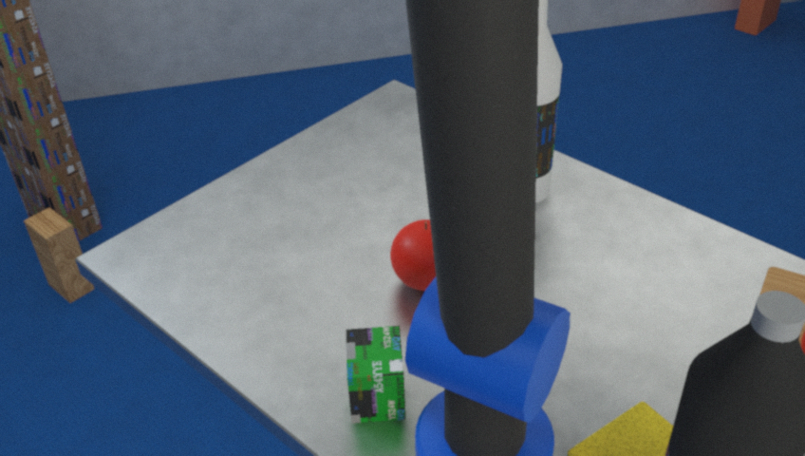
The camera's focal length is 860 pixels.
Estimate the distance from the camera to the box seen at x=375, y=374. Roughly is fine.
83 cm
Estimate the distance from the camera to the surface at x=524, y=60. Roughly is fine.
49 cm
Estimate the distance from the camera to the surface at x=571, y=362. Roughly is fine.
92 cm
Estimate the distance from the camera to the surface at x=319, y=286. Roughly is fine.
103 cm
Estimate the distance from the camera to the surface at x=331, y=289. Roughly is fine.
102 cm
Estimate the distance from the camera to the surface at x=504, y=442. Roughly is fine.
76 cm
